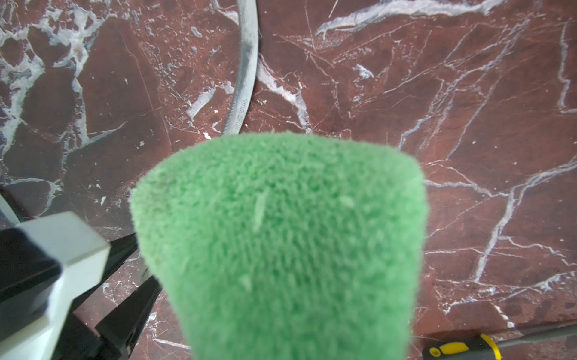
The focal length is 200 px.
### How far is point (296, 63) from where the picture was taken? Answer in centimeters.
15.9 cm

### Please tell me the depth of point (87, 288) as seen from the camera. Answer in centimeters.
10.1 cm

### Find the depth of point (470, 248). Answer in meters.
0.177 m

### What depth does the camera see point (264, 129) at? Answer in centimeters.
17.4 cm

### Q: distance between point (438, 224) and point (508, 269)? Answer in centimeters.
7.4 cm

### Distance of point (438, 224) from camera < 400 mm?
yes

